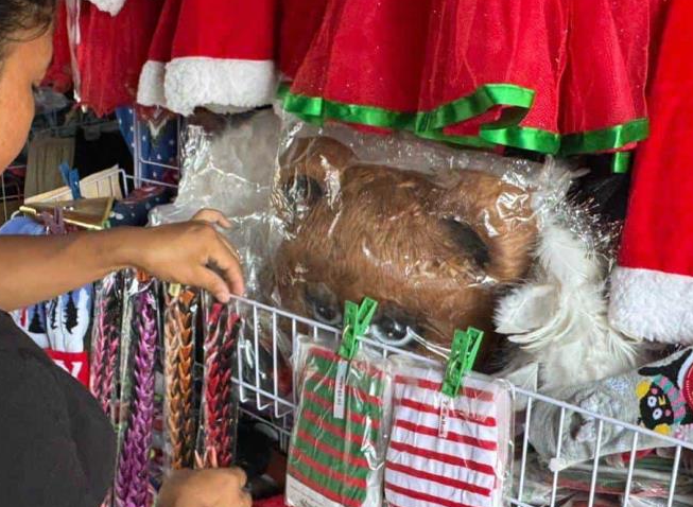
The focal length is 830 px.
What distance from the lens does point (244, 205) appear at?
122cm

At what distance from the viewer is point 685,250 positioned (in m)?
0.80

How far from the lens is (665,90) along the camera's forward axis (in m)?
0.82

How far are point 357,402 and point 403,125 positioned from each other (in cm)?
30

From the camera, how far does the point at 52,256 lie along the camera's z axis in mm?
1018

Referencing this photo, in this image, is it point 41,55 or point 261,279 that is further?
point 261,279

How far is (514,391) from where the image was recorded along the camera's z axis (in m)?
0.80

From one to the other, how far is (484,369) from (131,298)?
533 mm

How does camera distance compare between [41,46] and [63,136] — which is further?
[63,136]

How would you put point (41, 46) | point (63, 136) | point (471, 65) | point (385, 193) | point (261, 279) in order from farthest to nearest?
1. point (63, 136)
2. point (261, 279)
3. point (385, 193)
4. point (471, 65)
5. point (41, 46)

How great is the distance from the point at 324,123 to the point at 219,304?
28 centimetres

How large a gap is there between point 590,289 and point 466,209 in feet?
0.47

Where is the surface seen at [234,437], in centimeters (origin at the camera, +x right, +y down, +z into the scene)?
(-16, 26, 116)

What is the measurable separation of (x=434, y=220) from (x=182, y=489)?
1.24 feet

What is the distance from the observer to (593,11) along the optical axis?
31.5 inches

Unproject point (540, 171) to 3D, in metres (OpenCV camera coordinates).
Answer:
(0.20, -0.08, 0.88)

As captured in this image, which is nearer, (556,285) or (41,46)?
(41,46)

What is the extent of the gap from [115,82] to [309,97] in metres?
0.61

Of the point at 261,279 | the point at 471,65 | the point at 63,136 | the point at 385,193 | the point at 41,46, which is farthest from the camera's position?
the point at 63,136

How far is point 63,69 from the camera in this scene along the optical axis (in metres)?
1.66

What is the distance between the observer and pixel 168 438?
47.3 inches

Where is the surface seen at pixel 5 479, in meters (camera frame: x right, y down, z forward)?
(-0.21, 0.14, 0.48)

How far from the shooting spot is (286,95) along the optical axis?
0.96m
